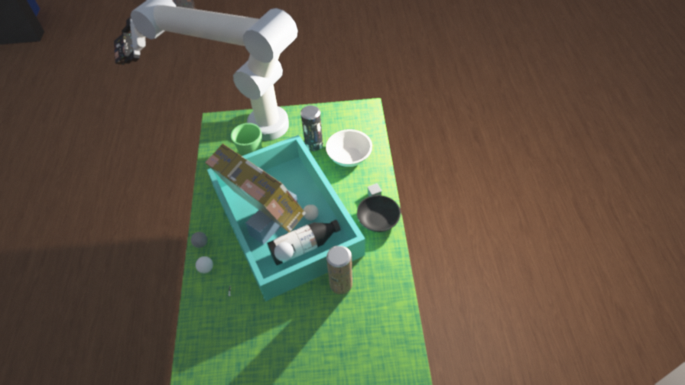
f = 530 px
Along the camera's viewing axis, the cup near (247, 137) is 1.46m out.
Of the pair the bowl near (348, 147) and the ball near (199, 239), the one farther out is the bowl.
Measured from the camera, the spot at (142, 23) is 1.48m away.
